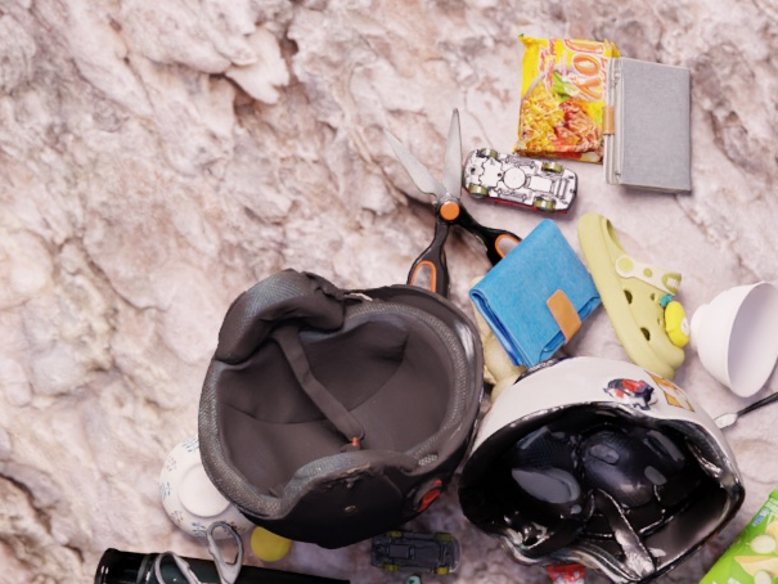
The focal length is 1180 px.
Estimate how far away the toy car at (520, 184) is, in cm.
121.0
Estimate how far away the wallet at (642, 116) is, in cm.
121.1
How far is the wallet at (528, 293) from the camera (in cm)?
116.8
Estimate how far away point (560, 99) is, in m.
1.195
